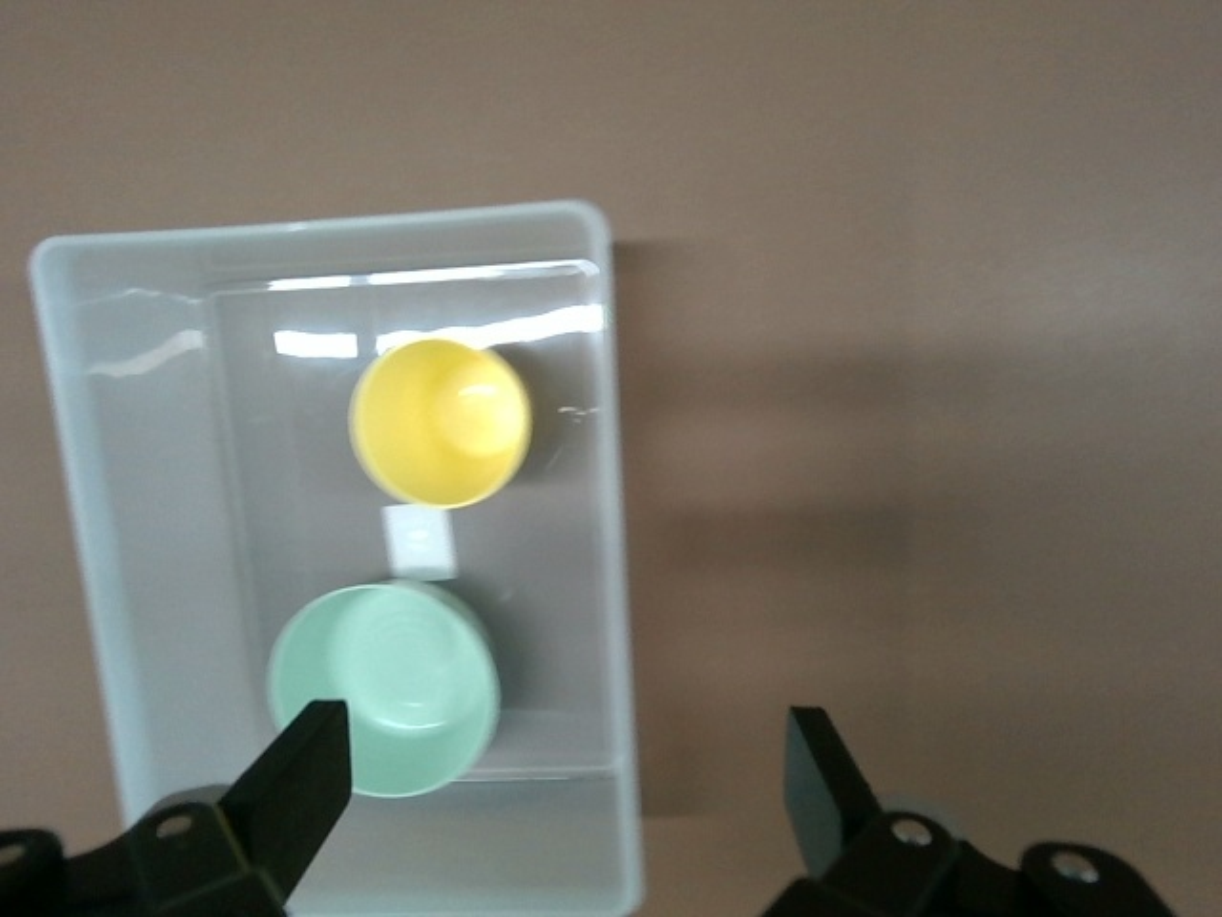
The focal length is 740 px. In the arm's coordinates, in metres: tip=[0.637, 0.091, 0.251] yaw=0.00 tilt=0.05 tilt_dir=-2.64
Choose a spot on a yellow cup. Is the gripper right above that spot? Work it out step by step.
Yellow cup: at (440, 419)
Where the gripper would land: (618, 527)
Error right in the picture ≈ -0.094 m
Error up in the picture ≈ 0.063 m
Picture right, in the arm's axes = (cos(yaw), sin(yaw)) = (cos(0.00), sin(0.00)) = (1.000, 0.000)
Picture up, in the arm's axes = (-sin(yaw), cos(yaw)) = (0.000, 1.000)
Move = error right · picture right + error up · picture up = -0.094 · (1.000, 0.000) + 0.063 · (0.000, 1.000) = (-0.094, 0.063) m
New position = tip + move = (0.637, 0.091) + (-0.094, 0.063) = (0.543, 0.154) m
Length of the move = √((-0.094)² + 0.063²) = 0.113 m
Lined up (within 0.02 m)? 0.113 ≥ 0.02, so no
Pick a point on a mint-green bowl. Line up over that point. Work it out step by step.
Mint-green bowl: at (396, 648)
Where the gripper would land: (618, 527)
Error right in the picture ≈ -0.133 m
Error up in the picture ≈ -0.071 m
Picture right, in the arm's axes = (cos(yaw), sin(yaw)) = (cos(0.00), sin(0.00)) = (1.000, 0.000)
Picture up, in the arm's axes = (-sin(yaw), cos(yaw)) = (0.000, 1.000)
Move = error right · picture right + error up · picture up = -0.133 · (1.000, 0.000) + (-0.071) · (0.000, 1.000) = (-0.133, -0.071) m
New position = tip + move = (0.637, 0.091) + (-0.133, -0.071) = (0.504, 0.020) m
Length of the move = √((-0.133)² + (-0.071)²) = 0.151 m
Lined up before the move (within 0.02 m)? 0.151 ≥ 0.02, so no
